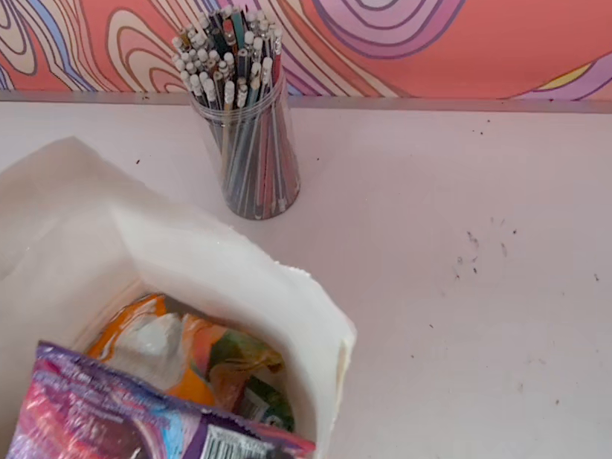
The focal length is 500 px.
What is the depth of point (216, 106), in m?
0.402
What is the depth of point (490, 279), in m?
0.443
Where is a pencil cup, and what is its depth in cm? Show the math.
Location: (250, 137)
Endpoints: (216, 165), (291, 143)
Apparent size = sqrt((291 - 216)^2 + (165 - 143)^2) = 78 px
Actual size: about 7.5 cm
Distance = focal length * actual size / apparent size = 500 * 7.5 / 78 = 48.1 cm
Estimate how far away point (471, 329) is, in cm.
42.2
